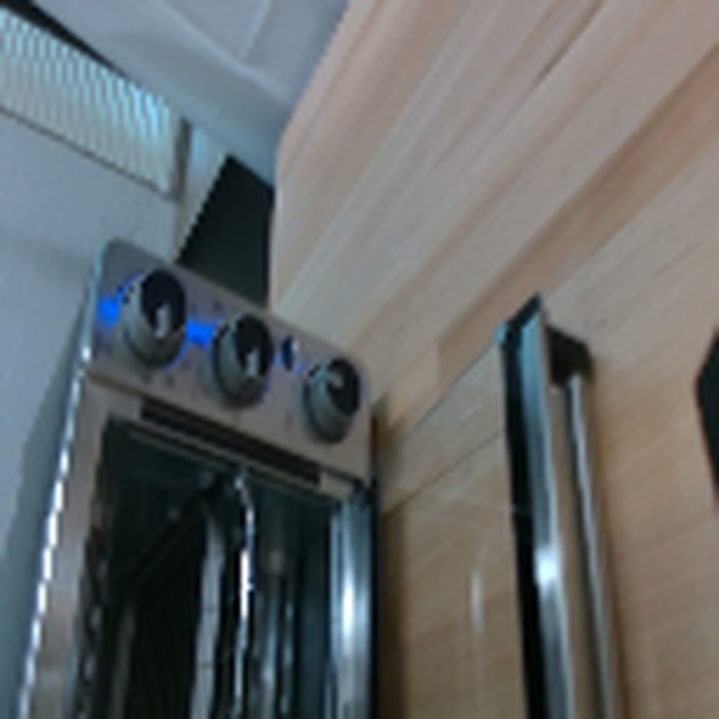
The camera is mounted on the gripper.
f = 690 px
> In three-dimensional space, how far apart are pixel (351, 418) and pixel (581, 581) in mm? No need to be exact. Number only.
183
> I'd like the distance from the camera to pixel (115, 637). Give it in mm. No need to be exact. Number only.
575
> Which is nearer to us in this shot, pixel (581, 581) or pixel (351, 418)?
pixel (581, 581)
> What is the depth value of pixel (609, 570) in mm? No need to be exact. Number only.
313
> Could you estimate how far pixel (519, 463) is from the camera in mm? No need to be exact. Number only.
334
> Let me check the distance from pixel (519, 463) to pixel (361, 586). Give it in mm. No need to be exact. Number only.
150
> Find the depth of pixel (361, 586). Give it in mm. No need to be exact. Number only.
442
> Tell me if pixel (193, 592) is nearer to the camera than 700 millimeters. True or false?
True
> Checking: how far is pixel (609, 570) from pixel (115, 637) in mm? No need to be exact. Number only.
419
